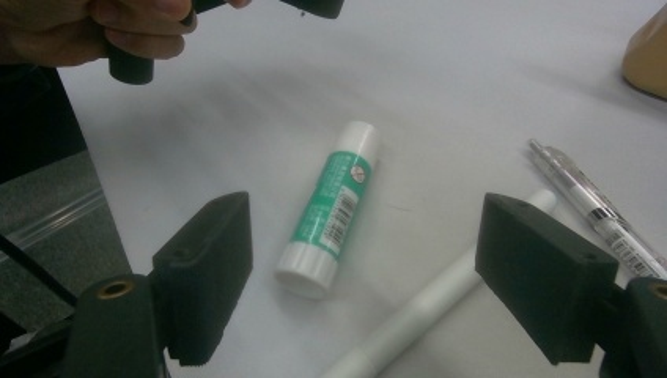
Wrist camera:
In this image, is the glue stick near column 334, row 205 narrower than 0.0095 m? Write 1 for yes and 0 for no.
0
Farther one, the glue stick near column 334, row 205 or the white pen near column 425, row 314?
glue stick
